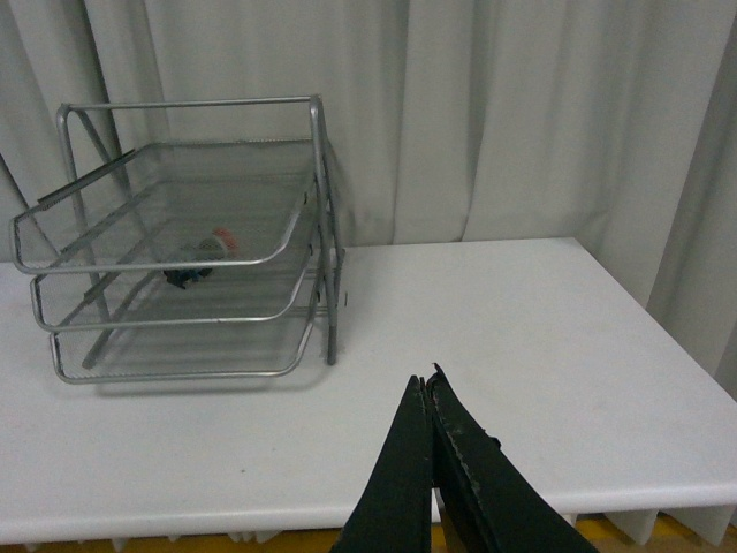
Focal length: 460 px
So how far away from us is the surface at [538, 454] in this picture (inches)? Looks like 15 in.
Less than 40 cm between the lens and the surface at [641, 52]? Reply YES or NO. NO
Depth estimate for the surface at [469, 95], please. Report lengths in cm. I'd say 61 cm.
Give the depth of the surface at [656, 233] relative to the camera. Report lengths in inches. Maybe 27 in.
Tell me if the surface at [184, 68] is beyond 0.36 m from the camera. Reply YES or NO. YES
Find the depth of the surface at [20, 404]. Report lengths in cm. About 46 cm from the camera.
